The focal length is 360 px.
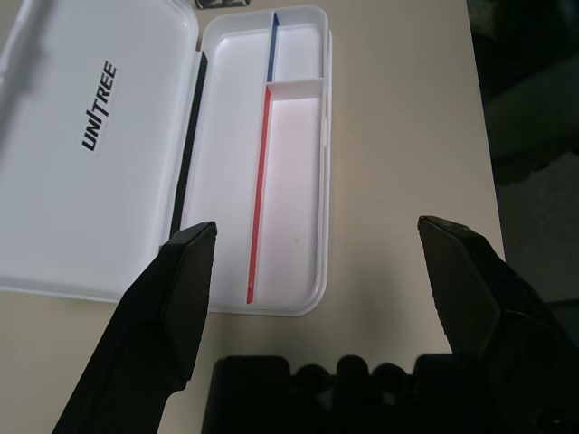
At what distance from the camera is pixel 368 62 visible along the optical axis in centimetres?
23.2

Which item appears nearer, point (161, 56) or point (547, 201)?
point (161, 56)

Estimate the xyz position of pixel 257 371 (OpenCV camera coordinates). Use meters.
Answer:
(-0.006, 0.027, 0.064)

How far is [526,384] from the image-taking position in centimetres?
7.2

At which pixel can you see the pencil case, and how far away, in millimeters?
(99, 173), 176 millimeters

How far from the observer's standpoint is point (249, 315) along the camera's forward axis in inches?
7.16

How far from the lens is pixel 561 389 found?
6.4 centimetres

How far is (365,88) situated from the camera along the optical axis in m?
0.225

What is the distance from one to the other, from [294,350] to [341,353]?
0.075 ft

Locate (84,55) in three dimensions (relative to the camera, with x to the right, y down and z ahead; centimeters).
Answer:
(-10.4, -8.3, 18.0)

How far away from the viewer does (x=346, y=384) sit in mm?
61

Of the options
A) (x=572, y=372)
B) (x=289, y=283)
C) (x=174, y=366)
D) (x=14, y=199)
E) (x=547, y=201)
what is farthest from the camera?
(x=547, y=201)

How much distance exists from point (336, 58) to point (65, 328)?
0.228 m

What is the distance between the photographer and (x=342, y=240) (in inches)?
7.55

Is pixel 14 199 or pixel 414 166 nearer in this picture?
pixel 14 199

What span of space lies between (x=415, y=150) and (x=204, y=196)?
125 mm

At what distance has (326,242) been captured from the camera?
0.188 meters

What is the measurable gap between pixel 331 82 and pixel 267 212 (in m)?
0.096
